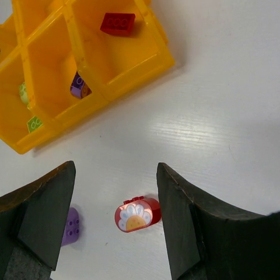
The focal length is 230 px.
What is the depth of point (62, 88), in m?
0.470
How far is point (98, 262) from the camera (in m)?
0.378
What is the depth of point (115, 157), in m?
0.387
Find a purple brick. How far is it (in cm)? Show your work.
Pixel: (70, 225)
Edges: (69, 243), (77, 211)
Apparent size = √((77 − 69)² + (243 − 211)²) = 33 px
Physical size ≈ 5.6 cm
Distance = focal length × physical size ÷ apparent size = 230 × 5.6 ÷ 33 = 39.0 cm
